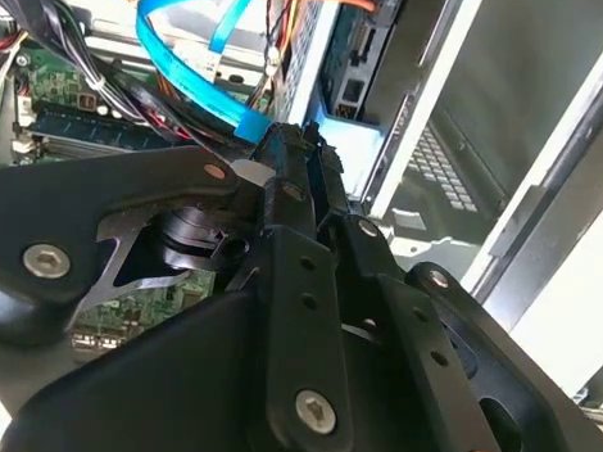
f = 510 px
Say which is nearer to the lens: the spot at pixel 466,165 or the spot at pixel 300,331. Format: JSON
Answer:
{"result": "spot at pixel 300,331"}
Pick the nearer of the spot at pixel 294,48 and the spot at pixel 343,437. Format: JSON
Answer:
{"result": "spot at pixel 343,437"}
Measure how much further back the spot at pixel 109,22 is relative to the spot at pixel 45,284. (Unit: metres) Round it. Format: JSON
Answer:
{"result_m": 0.21}
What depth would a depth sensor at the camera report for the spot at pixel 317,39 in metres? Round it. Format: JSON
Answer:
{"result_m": 0.16}
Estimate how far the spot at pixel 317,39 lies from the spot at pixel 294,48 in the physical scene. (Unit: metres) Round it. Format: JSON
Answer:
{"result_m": 0.05}
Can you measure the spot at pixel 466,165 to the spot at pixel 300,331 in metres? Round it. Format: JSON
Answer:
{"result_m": 0.20}
